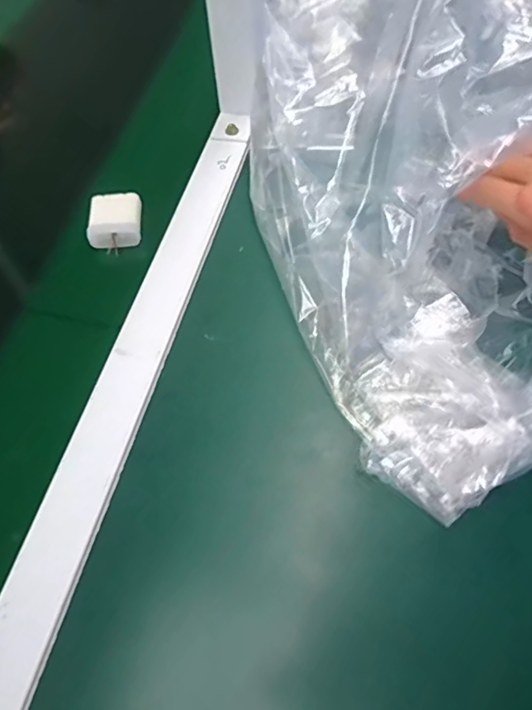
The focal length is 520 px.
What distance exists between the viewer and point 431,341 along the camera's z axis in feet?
1.219

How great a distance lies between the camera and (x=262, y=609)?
585mm

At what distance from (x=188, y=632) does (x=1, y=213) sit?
0.642 m

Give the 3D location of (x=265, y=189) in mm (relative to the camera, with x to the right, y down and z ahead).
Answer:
(0, -135, 440)

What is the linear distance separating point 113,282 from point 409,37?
0.985ft

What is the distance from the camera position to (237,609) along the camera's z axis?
573 millimetres

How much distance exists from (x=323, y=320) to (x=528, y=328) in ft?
0.467

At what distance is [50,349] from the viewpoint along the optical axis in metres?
0.414

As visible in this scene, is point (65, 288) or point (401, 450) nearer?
point (401, 450)

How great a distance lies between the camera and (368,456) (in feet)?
1.107

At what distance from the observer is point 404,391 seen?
0.359 m

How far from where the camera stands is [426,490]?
1.038ft

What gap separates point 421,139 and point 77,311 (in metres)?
0.316

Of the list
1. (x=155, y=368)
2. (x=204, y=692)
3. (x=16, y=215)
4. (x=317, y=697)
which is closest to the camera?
(x=155, y=368)

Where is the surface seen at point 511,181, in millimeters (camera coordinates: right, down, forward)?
(167, -116, 363)

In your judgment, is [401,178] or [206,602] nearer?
[401,178]

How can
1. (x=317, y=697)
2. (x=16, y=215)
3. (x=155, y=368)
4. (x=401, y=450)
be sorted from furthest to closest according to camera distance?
(x=16, y=215) → (x=317, y=697) → (x=155, y=368) → (x=401, y=450)

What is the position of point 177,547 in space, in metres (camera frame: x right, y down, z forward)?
(-0.098, 0.214, 0.561)

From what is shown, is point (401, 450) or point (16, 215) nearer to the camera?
point (401, 450)

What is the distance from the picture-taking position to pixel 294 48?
46.8 cm

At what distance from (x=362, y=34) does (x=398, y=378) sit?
0.325m

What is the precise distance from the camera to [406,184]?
45.5cm

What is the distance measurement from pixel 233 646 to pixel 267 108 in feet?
1.742
